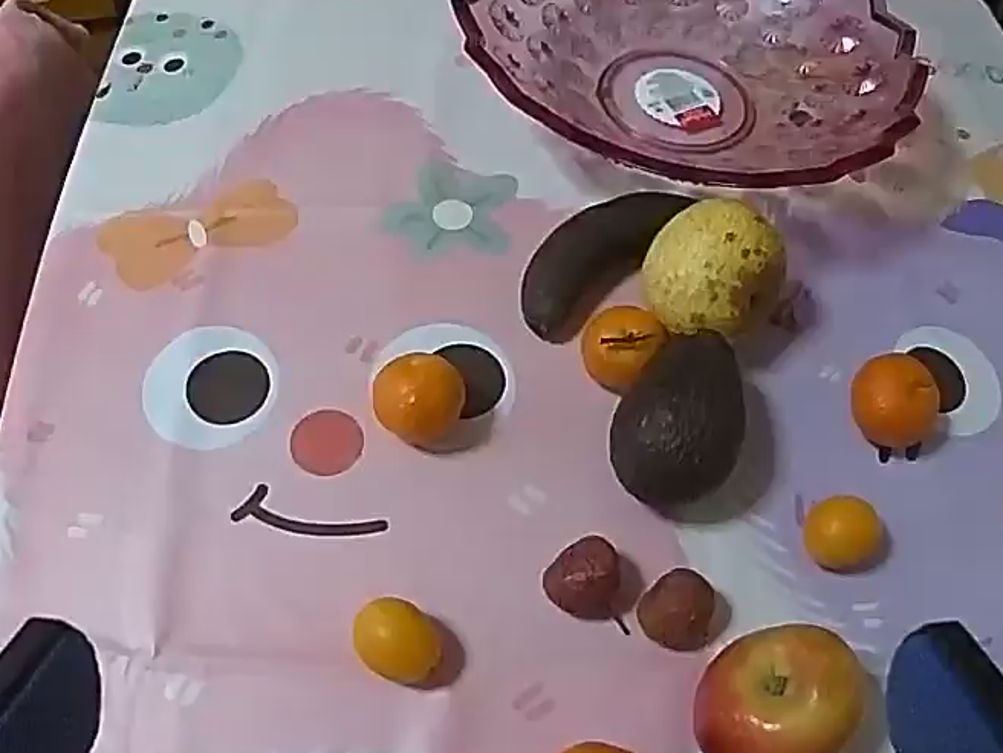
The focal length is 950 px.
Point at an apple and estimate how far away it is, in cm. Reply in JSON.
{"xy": [780, 704], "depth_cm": 31.7}
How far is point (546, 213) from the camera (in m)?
0.504
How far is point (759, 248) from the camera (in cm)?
41.5
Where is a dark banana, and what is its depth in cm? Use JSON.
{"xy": [589, 260], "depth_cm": 45.9}
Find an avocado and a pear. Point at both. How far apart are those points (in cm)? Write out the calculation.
Avocado: pixel (681, 418), depth ≈ 38.1 cm
Pear: pixel (714, 265), depth ≈ 41.2 cm
Gap in the image plane ≈ 7.0 cm
Depth gap = 41.2 − 38.1 = 3.1 cm
Distance = √(gap in the image plane² + depth gap²) = √(7.0² + 3.1²) = 7.7 cm
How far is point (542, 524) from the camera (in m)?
0.409
